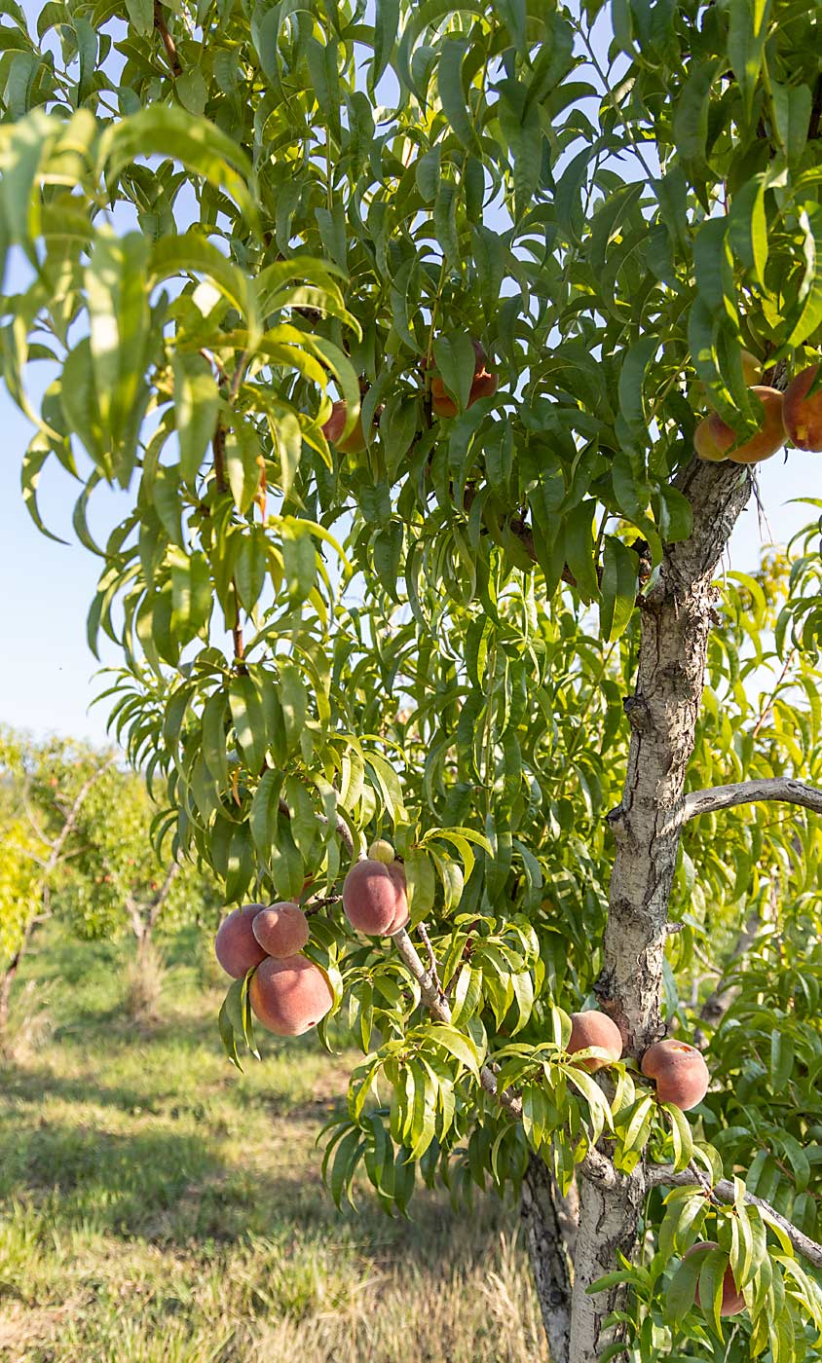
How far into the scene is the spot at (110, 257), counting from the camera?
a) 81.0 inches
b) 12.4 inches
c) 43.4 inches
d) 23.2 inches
d

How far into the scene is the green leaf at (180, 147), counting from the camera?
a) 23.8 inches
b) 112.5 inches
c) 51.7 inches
a

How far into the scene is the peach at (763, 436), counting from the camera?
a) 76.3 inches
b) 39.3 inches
b

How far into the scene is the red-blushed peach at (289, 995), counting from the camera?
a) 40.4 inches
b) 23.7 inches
a

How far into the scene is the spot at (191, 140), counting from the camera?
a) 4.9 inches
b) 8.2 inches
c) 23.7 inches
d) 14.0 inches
c

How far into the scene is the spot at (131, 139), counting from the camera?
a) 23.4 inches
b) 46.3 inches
a

